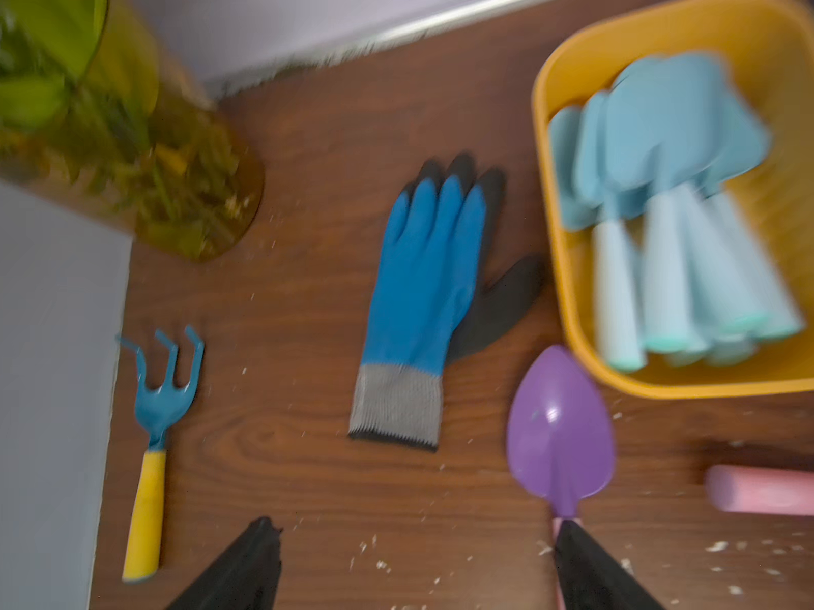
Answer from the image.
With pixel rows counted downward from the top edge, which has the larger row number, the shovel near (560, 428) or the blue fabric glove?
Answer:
The shovel.
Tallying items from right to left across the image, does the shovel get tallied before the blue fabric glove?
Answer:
Yes.
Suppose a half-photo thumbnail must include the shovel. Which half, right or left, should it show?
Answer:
Right.
